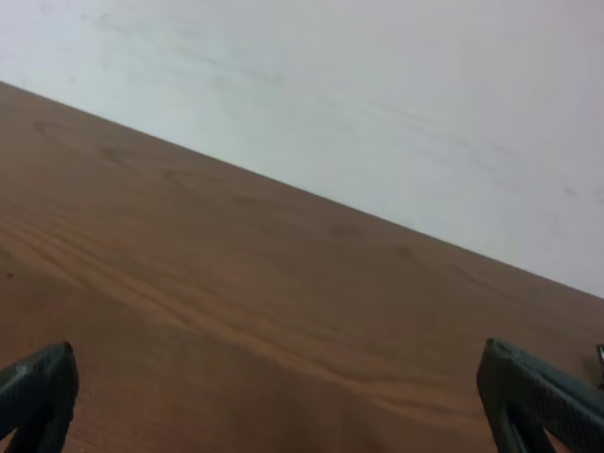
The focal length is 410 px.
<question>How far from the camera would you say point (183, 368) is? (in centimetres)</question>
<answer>29 cm.</answer>
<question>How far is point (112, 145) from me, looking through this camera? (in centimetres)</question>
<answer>56 cm.</answer>
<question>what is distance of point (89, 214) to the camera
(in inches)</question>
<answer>16 in.</answer>
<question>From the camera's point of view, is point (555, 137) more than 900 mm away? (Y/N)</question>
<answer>N.</answer>
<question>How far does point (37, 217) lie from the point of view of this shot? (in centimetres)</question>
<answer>38 cm.</answer>
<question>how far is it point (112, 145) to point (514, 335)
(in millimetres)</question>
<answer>563 mm.</answer>
